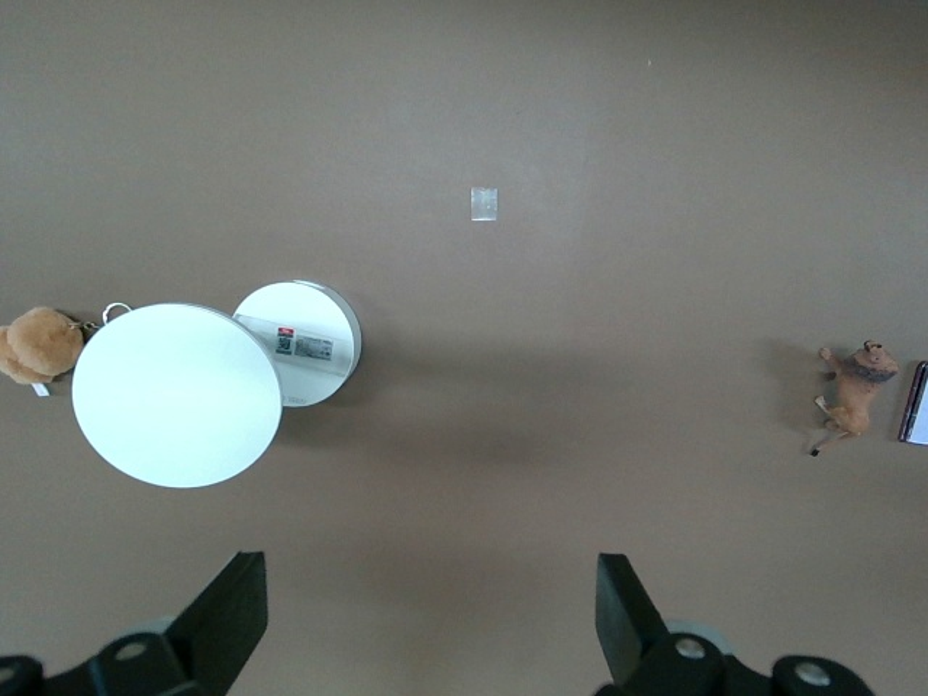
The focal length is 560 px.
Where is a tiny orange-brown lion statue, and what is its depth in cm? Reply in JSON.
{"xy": [872, 366], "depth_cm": 49.3}
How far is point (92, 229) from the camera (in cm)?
53.0
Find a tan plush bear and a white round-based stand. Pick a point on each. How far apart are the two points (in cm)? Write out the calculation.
Tan plush bear: at (44, 344), depth ≈ 51.3 cm
White round-based stand: at (305, 322), depth ≈ 51.8 cm
Difference across the image ≈ 24.2 cm
Depth difference = 51.8 - 51.3 = 0.5 cm
Straight-line distance = sqrt(difference across the image^2 + depth difference^2) = sqrt(24.2^2 + 0.5^2) = 24.2 cm
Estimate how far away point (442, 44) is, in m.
0.500
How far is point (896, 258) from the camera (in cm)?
53.8
